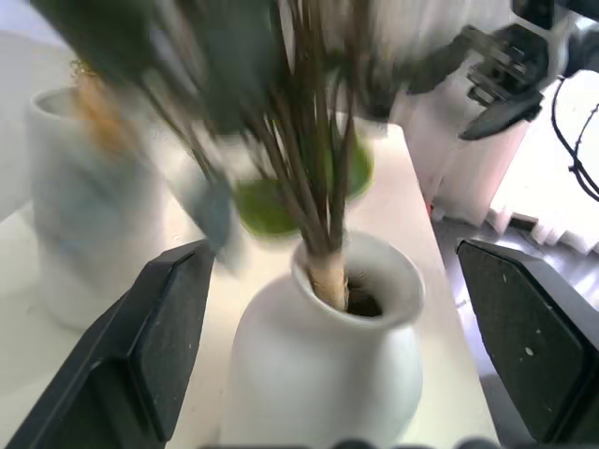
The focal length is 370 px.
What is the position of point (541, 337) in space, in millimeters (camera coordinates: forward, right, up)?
(67, 45, -20)

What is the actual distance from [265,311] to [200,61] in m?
0.091

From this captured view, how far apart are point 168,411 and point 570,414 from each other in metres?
0.071

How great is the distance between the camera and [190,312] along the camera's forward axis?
8.1 cm

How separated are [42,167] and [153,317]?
0.530ft

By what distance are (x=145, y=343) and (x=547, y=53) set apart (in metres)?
0.317

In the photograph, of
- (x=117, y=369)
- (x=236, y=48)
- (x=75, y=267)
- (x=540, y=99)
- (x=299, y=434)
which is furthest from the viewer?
(x=540, y=99)

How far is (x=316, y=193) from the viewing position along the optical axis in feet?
0.316

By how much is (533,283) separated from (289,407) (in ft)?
0.282

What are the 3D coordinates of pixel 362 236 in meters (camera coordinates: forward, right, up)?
(0.150, 0.025, -0.004)

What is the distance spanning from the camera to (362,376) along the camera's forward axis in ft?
0.401

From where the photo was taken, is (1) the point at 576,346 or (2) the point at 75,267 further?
(2) the point at 75,267

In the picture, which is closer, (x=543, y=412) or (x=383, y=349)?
(x=543, y=412)

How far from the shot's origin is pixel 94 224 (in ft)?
0.645

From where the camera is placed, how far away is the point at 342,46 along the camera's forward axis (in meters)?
0.083

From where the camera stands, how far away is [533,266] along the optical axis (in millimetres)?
76

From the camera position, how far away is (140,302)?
0.067m

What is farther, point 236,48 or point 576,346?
point 236,48

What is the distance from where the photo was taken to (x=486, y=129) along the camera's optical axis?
0.921 feet

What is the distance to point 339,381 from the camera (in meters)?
0.121

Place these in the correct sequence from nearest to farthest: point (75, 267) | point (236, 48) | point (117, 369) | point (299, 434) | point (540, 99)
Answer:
point (117, 369) < point (236, 48) < point (299, 434) < point (75, 267) < point (540, 99)

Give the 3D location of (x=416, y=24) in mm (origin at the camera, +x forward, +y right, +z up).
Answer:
(132, 42, 73)

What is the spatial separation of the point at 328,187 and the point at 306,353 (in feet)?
0.195
